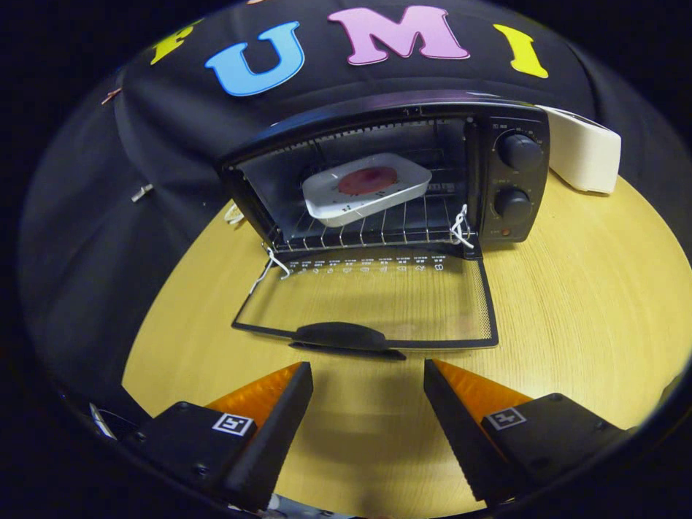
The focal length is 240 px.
How far is the black toaster oven located at (391, 179) from where the picture was taken?
27.0 cm.
Could you work out the distance between the surface at (504, 328) and the surface at (368, 407)?
15.9 cm.
Is the surface at (368, 407) nearer than 7 cm to the camera or not?
No.
